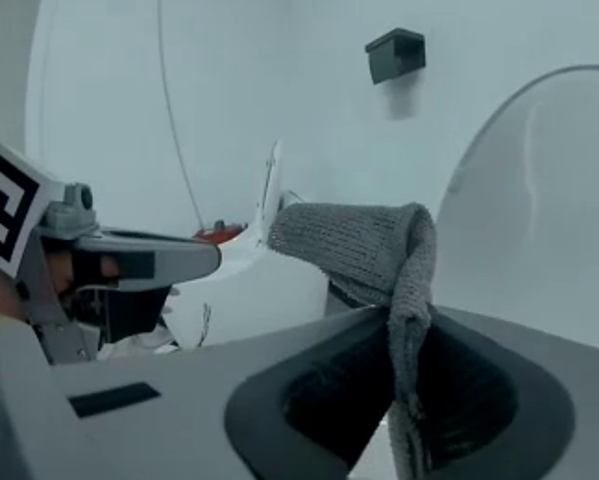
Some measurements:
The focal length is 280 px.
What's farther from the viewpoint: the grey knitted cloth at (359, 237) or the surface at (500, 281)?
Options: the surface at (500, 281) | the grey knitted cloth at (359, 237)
the surface at (500, 281)

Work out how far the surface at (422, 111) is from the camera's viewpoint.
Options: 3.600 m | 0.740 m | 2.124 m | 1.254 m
0.740 m

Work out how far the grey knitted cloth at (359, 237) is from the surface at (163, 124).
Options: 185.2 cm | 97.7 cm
185.2 cm

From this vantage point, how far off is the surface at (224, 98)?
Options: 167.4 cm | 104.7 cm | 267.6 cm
167.4 cm

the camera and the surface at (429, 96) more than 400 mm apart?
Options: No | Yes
Yes

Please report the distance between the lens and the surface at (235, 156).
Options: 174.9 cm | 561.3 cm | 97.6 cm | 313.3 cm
174.9 cm

